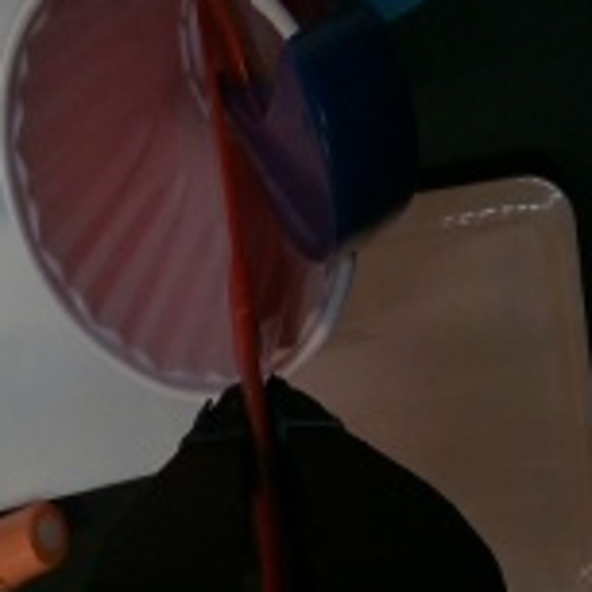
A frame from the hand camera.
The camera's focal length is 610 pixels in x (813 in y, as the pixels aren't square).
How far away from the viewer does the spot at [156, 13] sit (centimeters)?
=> 20.5 centimeters.
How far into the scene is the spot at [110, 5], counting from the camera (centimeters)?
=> 18.2 centimeters.
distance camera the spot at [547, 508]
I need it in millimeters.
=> 326 millimeters.
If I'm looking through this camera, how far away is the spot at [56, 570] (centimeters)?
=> 44.2 centimeters.
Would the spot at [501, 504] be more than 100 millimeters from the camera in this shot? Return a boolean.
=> True
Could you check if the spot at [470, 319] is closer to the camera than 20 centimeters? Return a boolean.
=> False
